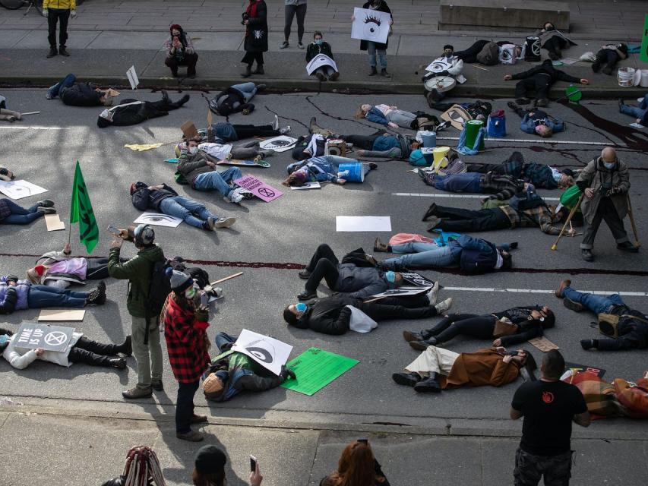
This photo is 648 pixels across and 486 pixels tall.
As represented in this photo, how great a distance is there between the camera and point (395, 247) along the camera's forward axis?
11638 mm

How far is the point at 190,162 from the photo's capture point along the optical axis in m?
13.9

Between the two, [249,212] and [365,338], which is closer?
[365,338]

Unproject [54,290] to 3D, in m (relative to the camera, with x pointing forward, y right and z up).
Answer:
(10.44, -3.48, -0.61)

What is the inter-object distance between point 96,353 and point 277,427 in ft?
8.59

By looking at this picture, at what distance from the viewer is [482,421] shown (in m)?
8.24

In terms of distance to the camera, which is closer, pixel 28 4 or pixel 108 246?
pixel 108 246

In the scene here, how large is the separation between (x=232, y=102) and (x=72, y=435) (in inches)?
407

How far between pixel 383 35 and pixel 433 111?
227cm

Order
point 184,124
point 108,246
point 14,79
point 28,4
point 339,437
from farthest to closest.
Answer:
point 28,4 > point 14,79 > point 184,124 > point 108,246 > point 339,437

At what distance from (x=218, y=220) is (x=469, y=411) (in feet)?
18.1

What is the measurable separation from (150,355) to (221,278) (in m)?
2.49

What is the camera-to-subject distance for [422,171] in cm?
1405

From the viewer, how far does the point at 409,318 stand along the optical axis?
10.1 m

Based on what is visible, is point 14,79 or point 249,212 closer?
point 249,212

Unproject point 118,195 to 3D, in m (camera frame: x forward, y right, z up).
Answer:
(13.50, -3.44, 0.79)

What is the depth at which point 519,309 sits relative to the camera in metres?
9.87

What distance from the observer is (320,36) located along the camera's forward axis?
18.4 meters

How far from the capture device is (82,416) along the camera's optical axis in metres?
8.18

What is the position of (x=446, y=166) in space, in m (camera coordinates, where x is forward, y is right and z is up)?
(14.23, 2.14, 1.34)

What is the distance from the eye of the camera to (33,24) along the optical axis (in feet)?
73.6

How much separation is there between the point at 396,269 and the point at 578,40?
1232 cm

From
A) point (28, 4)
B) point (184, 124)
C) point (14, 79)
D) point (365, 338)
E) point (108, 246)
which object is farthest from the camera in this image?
point (28, 4)
